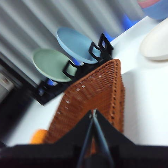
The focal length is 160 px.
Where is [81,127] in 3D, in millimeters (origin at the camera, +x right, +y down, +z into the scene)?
(-2, 26, 97)

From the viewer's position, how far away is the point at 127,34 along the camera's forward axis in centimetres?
67.3

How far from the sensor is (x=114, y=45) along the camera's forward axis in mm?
686

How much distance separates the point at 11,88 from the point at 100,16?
65.1 centimetres

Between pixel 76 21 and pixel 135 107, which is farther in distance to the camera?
pixel 76 21

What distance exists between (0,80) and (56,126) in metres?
0.705

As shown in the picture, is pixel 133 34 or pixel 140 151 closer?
pixel 140 151

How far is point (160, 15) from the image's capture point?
1.589ft

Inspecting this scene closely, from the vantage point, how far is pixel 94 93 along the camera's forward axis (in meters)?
0.437

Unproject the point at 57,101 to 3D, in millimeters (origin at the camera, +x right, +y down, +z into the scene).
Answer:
(-111, 73, 671)

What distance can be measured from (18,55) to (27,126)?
0.447 meters

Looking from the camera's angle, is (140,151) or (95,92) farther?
(95,92)

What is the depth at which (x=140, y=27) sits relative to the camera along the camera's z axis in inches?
24.79

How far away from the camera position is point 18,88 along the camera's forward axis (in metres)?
0.959

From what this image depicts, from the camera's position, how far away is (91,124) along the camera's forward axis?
0.105 metres

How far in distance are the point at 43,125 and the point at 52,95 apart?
0.171 meters

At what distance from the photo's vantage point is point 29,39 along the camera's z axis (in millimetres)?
897
